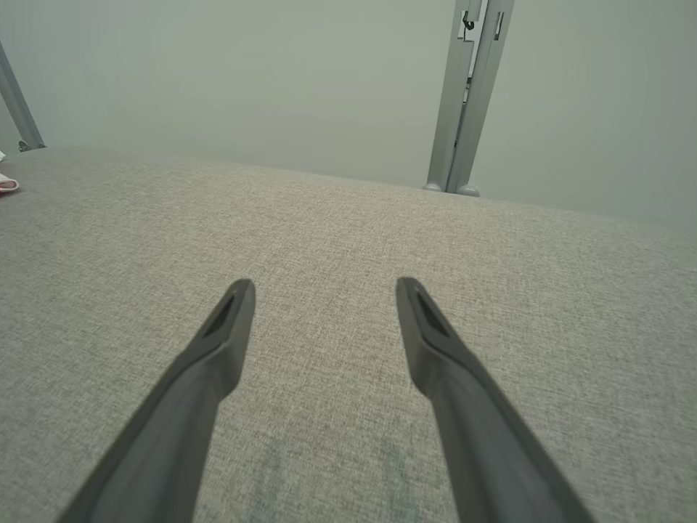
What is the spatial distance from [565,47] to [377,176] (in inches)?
12.15

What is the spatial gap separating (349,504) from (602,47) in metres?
0.593

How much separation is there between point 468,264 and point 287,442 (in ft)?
0.533

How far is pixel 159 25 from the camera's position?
1.829 ft

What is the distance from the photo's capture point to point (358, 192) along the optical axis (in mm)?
330

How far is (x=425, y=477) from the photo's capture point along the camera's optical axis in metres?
0.140

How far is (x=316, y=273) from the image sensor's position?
0.231m

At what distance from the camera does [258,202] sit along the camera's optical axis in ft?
1.008

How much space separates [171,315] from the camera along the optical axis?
0.196 m

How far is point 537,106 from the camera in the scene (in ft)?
1.752

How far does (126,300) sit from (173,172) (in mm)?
204

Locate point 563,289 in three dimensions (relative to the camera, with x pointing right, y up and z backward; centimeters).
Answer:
(13.1, -1.7, -23.1)

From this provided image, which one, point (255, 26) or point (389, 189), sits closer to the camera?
point (389, 189)

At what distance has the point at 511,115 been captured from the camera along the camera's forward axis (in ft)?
1.806

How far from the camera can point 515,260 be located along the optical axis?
0.253m

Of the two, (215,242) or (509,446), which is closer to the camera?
(509,446)

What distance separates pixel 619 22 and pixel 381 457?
1.897 ft

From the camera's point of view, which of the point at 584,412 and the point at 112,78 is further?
the point at 112,78

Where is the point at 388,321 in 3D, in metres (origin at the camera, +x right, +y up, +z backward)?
(0.022, -0.033, -0.201)

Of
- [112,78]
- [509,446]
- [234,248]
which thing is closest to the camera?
[509,446]

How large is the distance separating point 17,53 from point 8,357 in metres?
0.828

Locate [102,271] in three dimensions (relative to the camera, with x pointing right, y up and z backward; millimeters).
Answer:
(-167, -7, -227)

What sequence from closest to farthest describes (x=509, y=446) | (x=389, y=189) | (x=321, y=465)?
(x=509, y=446) < (x=321, y=465) < (x=389, y=189)
